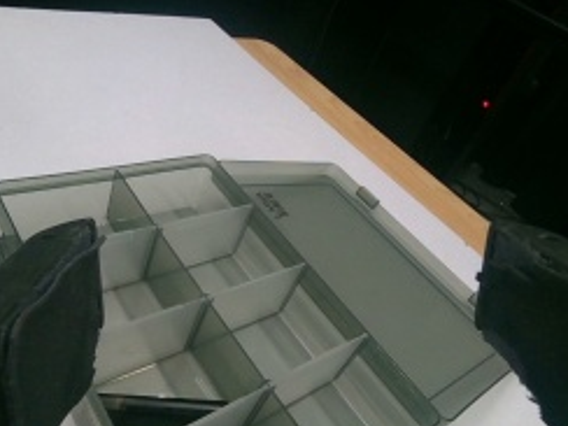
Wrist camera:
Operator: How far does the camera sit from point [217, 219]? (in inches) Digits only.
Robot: 10.9
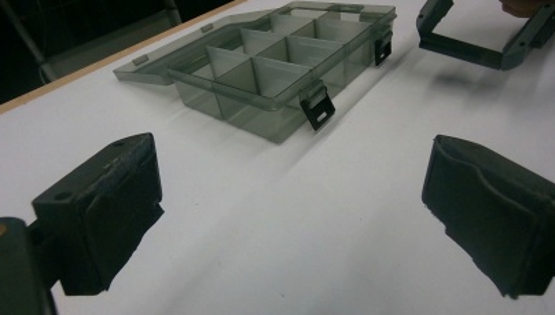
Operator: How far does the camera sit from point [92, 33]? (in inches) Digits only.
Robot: 59.9
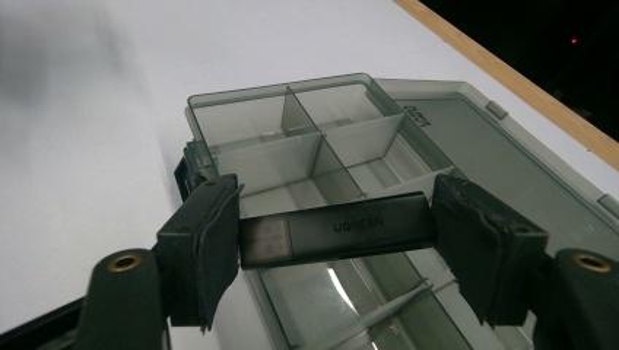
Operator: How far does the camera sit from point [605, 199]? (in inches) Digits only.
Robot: 9.3
